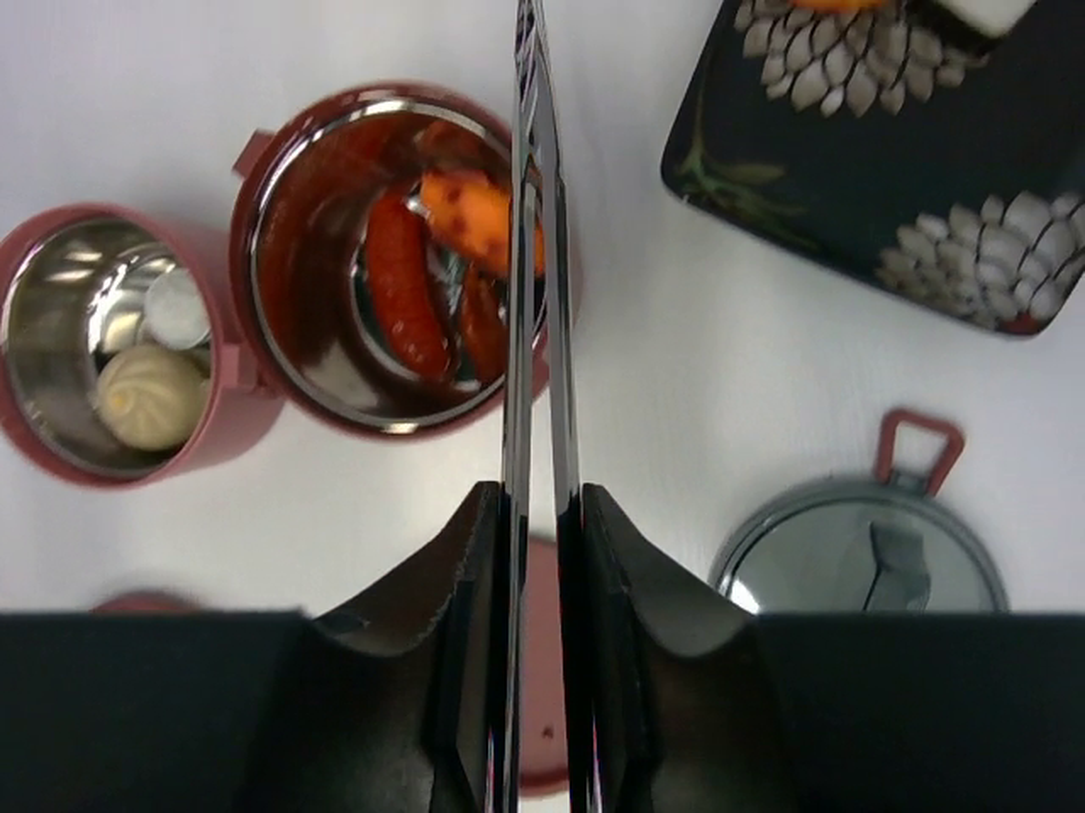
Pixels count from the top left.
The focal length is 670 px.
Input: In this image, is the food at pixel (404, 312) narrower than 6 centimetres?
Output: yes
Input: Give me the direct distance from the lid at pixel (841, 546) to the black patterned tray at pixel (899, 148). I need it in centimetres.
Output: 19.2 centimetres
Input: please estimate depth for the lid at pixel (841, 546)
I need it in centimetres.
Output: 32.7 centimetres
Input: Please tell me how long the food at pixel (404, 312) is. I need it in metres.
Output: 0.094 metres
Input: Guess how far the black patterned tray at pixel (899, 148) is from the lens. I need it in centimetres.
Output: 30.7 centimetres
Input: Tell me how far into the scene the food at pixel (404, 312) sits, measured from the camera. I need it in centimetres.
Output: 33.4 centimetres
